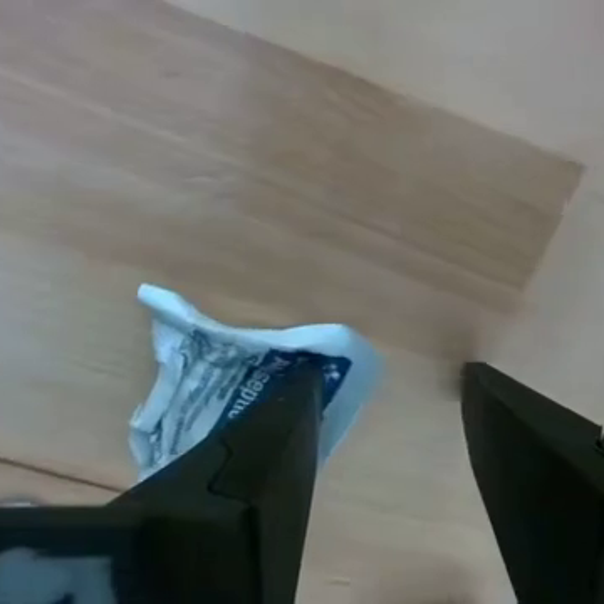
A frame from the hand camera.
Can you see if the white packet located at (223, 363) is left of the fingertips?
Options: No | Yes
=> Yes
